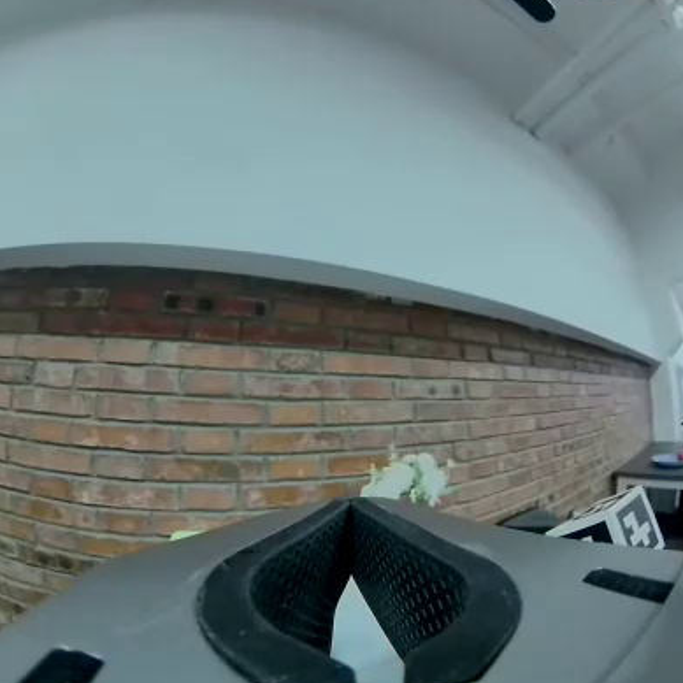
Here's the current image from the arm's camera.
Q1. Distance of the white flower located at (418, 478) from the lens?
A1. approx. 49.4 centimetres

